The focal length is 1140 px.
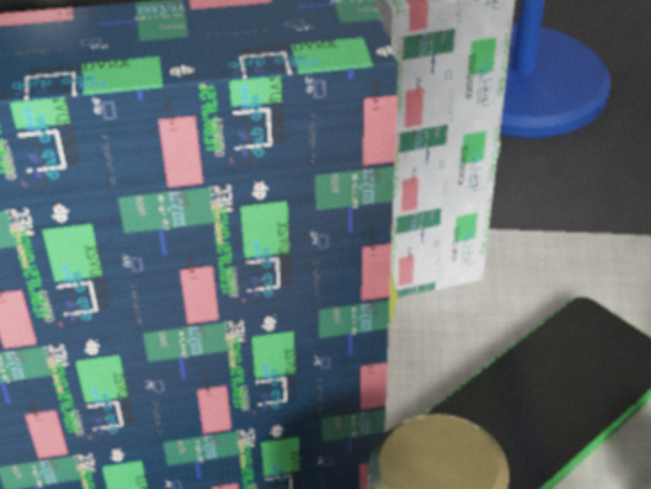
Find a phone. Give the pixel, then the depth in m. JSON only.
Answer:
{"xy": [561, 395], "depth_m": 0.606}

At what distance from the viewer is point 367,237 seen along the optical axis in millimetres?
419

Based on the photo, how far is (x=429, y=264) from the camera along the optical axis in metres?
0.661

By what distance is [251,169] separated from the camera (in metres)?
0.389

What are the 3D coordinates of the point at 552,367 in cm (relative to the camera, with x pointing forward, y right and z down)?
(62.1, 12.5, 6.8)

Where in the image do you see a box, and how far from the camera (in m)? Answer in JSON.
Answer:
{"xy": [112, 269], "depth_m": 0.408}

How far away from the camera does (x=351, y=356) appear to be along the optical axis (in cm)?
46.2

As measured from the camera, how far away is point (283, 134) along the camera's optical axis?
0.381 meters

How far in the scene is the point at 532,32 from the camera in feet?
2.590

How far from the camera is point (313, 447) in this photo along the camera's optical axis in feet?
1.633

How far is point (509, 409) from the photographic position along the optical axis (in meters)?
0.600
